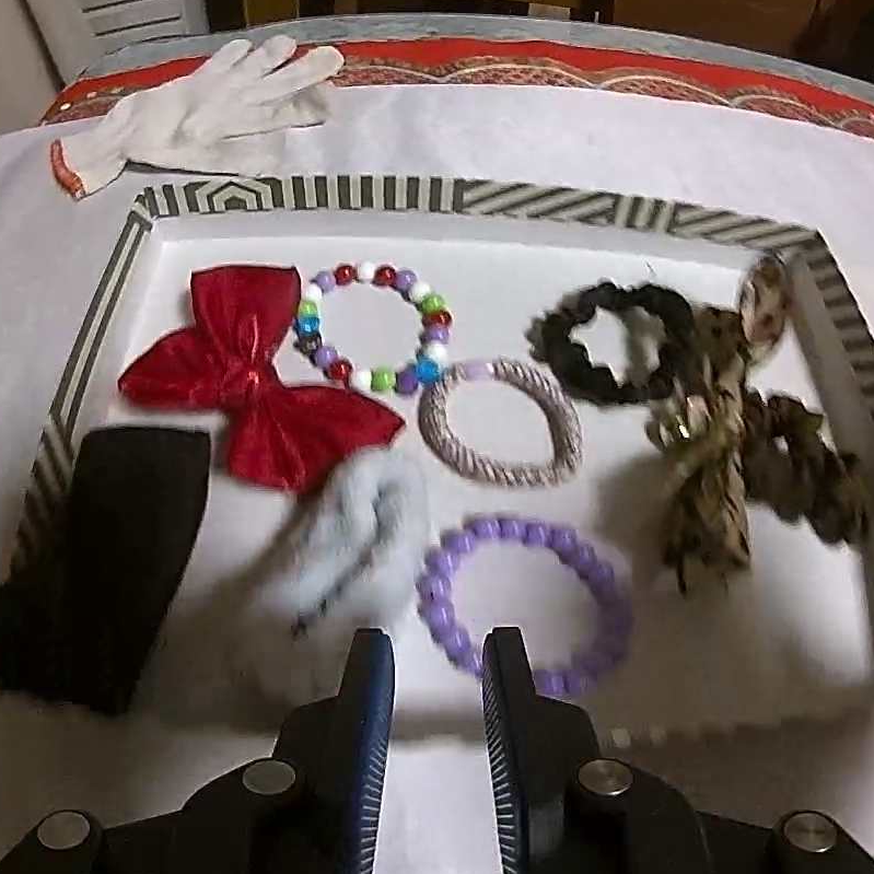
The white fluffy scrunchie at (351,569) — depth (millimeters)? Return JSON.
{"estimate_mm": 184}
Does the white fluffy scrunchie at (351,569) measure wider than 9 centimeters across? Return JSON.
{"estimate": false}
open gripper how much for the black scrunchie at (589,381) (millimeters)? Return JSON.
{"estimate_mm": 63}
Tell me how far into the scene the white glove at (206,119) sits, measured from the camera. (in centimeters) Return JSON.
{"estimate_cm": 34.1}
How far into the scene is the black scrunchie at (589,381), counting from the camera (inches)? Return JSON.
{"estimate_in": 10.3}
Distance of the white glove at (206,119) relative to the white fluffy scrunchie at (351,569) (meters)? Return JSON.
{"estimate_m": 0.307}
